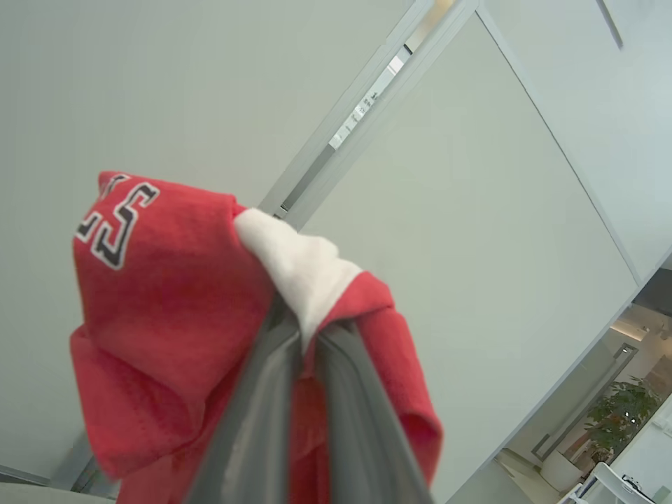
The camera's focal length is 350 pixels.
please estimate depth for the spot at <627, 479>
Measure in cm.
The depth is 284 cm.
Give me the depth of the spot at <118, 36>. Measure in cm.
The depth is 42 cm.
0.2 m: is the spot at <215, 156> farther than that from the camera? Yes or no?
yes
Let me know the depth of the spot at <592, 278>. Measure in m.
It's 0.97 m away.
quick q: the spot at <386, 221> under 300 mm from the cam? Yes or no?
no
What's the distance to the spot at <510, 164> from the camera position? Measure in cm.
The camera is 73 cm from the spot at <510, 164>.
